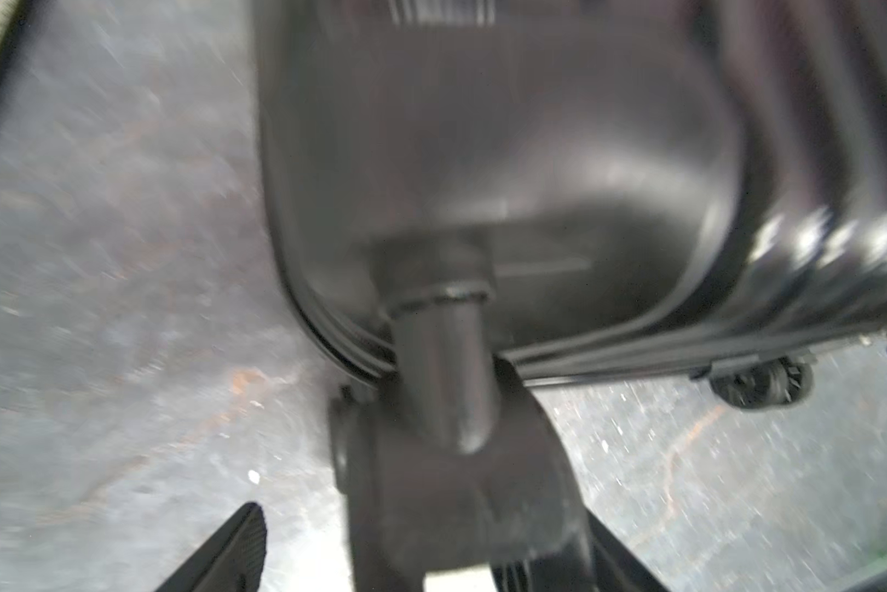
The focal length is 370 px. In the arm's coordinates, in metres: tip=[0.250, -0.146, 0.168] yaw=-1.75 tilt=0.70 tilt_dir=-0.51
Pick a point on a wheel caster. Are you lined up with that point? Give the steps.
Wheel caster: at (763, 377)
Going straight down, the gripper lands at: (343, 446)
Error right in the image ≈ 0.329 m
Error up in the image ≈ 0.043 m
Image right, in the arm's axes = (cos(yaw), sin(yaw)) = (cos(-1.75), sin(-1.75)) = (-0.178, -0.984)
Image up, in the arm's axes = (-sin(yaw), cos(yaw)) = (0.984, -0.178)
Move = error right × image right + error up × image up = 0.329 × (-0.178, -0.984) + 0.043 × (0.984, -0.178) = (-0.016, -0.331) m
New position = tip + move = (0.250, -0.146) + (-0.016, -0.331) = (0.234, -0.477) m
Length of the move = √((-0.016)² + (-0.331)²) = 0.331 m
Lined up (within 0.02 m)? 0.331 ≥ 0.02, so no
